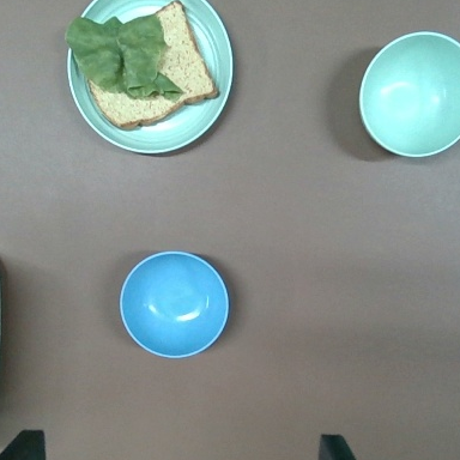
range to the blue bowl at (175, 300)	61.6 cm
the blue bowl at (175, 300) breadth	13.6 cm
